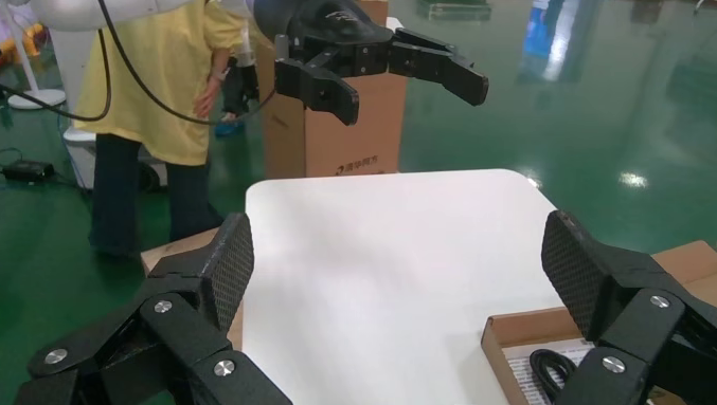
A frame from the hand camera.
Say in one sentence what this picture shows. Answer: It shows a white tabletop seen between two black gripper fingers, with cardboard boxes, another robot gripper and a person in a yellow top around it.
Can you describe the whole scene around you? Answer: I'm facing a bare white tabletop in a room with a shiny green floor, and an open cardboard box with a coiled black cable and printed paper is at the right. Another robot arm with a black gripper reaches in from the top. Behind the table are a tall cardboard box and a person in a yellow top and dark trousers.
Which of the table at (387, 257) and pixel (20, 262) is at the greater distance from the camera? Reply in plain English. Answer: Farther: pixel (20, 262)
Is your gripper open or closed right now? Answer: My gripper is open.
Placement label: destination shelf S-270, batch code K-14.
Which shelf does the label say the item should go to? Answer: It should go to shelf S-270.
